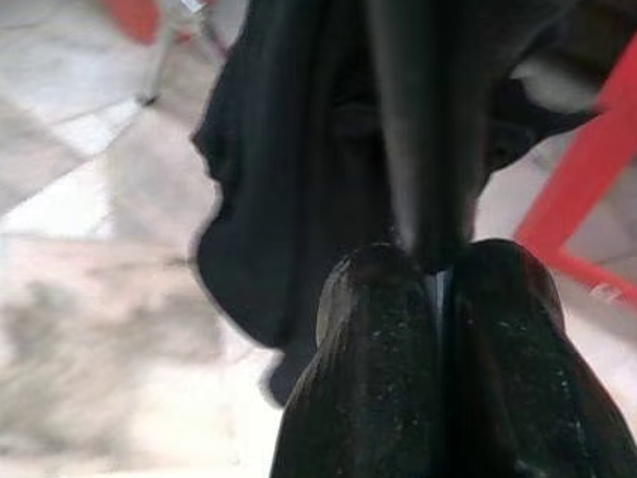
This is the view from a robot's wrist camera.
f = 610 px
1. The spot at (x=89, y=105) is how far from the camera?
A: 110.9 centimetres
B: 209.4 centimetres
A
2. Which is farther out, the spot at (x=537, y=412) or the spot at (x=54, y=350)?
A: the spot at (x=537, y=412)
B: the spot at (x=54, y=350)
B
3. Distance of the spot at (x=30, y=236) from the lens?
A: 31.5 centimetres
B: 55.7 centimetres
C: 98.5 centimetres
D: 174.0 centimetres
C
4. What's the range from the camera to the spot at (x=610, y=284)?
A: 75.7 centimetres
B: 130.6 centimetres
C: 43.9 centimetres
D: 25.4 centimetres
A
5. Checking: how far is the spot at (x=89, y=105) from the spot at (x=537, y=412)?
A: 422.0 centimetres
B: 274.5 centimetres
C: 178.6 centimetres
D: 116.2 centimetres
D
